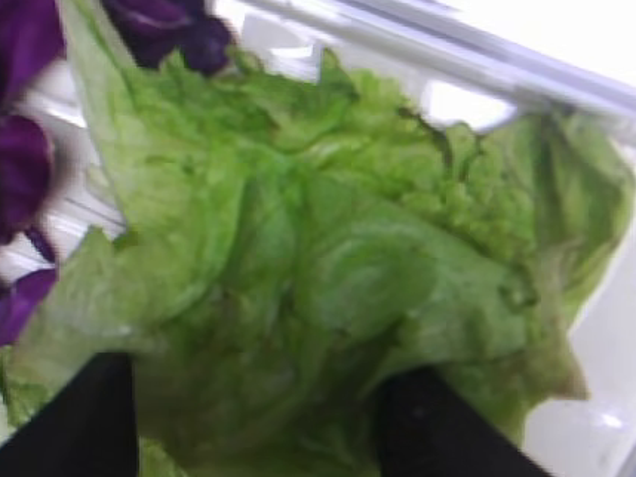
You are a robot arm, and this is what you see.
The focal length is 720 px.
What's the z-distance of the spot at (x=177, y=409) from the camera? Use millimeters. about 123 mm
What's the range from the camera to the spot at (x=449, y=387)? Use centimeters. about 11 cm
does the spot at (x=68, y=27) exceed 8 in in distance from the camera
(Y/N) N
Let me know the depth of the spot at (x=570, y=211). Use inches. about 5 in
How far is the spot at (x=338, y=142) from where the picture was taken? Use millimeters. about 127 mm
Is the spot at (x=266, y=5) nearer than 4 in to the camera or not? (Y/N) N
